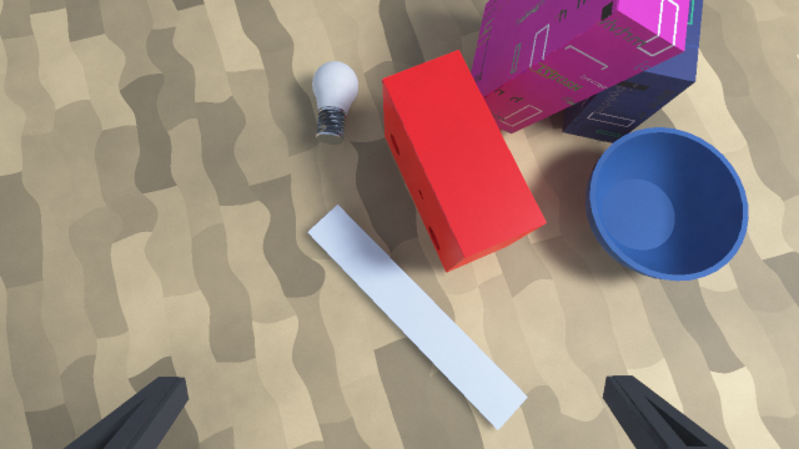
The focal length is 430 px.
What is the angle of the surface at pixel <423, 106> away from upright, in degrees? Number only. 90
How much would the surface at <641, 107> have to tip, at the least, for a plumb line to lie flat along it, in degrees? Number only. 0
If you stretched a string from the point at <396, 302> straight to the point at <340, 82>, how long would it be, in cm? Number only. 13
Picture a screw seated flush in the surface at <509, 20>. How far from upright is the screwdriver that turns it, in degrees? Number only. 68
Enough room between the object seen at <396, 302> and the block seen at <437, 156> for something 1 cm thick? Yes.
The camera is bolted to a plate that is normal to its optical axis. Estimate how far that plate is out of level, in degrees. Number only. 12
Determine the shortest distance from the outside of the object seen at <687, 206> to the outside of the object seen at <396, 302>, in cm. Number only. 9
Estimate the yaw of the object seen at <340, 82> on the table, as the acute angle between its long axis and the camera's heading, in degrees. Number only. 0
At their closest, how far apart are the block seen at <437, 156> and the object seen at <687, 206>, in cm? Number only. 4
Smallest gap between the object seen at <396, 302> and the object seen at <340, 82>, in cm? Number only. 4
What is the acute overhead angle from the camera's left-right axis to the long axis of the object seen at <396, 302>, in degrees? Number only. 45
